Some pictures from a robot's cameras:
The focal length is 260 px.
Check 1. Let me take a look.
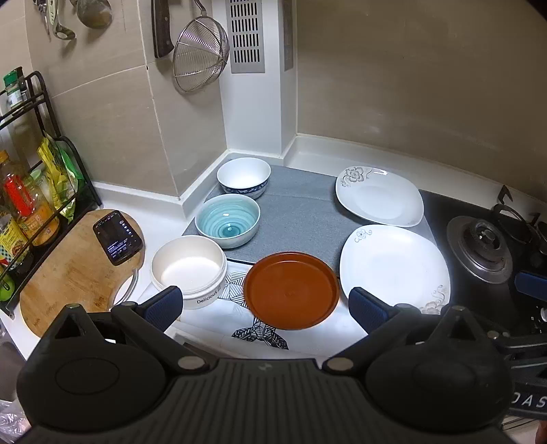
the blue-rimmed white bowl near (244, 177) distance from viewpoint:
56.2 centimeters
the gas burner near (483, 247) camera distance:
38.7 centimeters
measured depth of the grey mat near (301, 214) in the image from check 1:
51.5 centimeters
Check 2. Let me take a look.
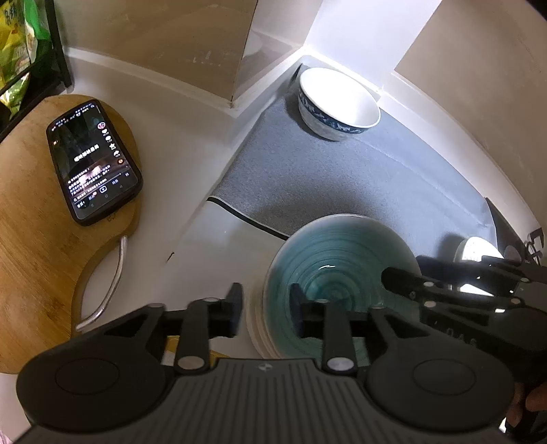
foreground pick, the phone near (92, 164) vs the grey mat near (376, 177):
The phone
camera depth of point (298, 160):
30.8 centimeters
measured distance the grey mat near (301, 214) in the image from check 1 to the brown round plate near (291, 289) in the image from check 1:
18.3 centimeters
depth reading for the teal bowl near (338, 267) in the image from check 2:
19.8 centimeters
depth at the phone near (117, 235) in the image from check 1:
42.8 centimeters
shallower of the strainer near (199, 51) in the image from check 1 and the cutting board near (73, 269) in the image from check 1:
The strainer
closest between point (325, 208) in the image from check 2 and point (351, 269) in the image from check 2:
Point (351, 269) in the image from check 2
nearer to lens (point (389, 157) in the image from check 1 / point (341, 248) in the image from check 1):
Point (341, 248) in the image from check 1
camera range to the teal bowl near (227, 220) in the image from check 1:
48.6 centimeters
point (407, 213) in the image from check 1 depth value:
50.4 centimeters
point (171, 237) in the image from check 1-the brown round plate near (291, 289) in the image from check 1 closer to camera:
The brown round plate near (291, 289) in the image from check 1
